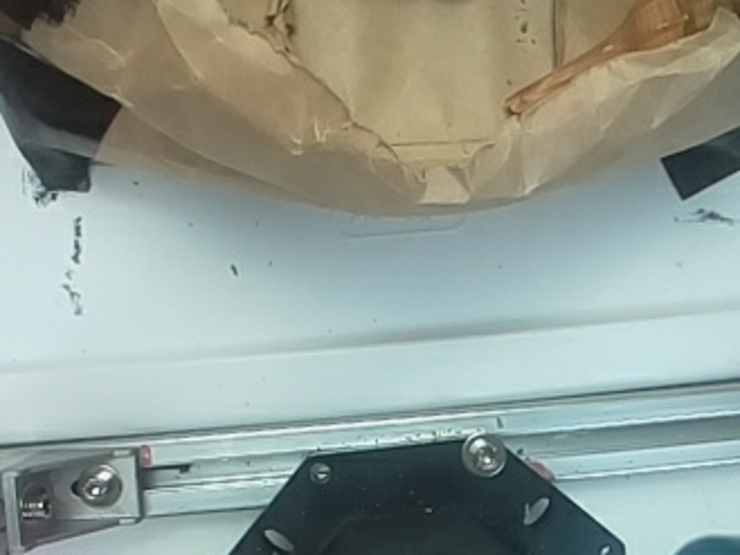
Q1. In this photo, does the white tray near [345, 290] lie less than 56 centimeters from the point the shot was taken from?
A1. yes

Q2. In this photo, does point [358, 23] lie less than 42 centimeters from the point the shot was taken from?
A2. yes

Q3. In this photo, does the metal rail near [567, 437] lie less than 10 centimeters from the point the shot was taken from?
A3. no

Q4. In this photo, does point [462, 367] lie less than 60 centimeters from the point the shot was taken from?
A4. yes

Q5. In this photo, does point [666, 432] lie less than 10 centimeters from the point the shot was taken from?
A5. no

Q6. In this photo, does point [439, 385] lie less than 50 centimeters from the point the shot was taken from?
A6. yes

